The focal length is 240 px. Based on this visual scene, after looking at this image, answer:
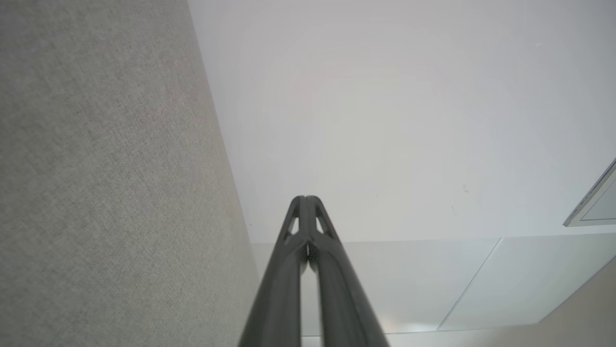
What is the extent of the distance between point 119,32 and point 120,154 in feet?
0.312

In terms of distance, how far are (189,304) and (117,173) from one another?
0.179 m

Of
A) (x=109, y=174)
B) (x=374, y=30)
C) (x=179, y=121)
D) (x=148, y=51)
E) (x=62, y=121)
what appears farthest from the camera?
(x=374, y=30)

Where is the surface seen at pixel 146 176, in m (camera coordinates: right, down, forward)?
(-0.139, 0.008, 0.202)

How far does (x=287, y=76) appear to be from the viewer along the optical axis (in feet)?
1.611

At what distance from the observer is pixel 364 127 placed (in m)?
0.548

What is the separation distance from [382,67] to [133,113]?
0.433m

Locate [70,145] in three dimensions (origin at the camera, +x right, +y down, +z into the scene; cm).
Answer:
(-14.3, -1.4, 13.7)

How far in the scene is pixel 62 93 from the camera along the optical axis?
132 millimetres

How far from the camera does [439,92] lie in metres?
0.484

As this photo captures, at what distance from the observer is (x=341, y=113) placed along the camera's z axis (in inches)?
20.86

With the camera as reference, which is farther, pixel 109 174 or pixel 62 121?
pixel 109 174

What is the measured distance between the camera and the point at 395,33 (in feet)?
1.432

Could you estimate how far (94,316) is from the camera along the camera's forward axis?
0.496 ft

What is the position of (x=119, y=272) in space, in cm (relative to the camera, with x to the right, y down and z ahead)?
(-14.0, 7.8, 17.2)

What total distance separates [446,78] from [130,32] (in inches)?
20.10

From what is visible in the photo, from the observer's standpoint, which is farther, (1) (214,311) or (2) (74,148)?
(1) (214,311)

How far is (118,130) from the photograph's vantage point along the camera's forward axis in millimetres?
173

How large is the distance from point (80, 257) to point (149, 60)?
0.559 feet

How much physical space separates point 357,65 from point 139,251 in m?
0.458

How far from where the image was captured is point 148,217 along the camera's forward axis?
0.203m

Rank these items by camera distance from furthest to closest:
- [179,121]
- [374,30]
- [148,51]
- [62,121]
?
1. [374,30]
2. [179,121]
3. [148,51]
4. [62,121]
